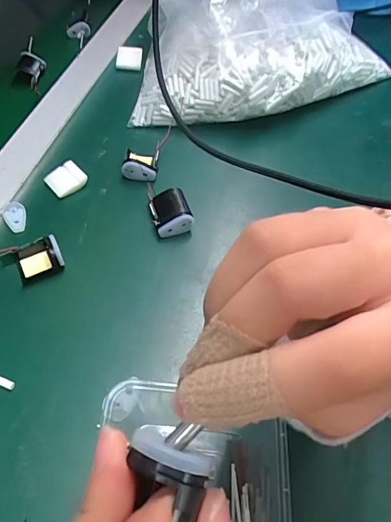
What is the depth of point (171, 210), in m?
0.385
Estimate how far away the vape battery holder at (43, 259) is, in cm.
37.1
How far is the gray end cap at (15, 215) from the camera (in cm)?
40.5
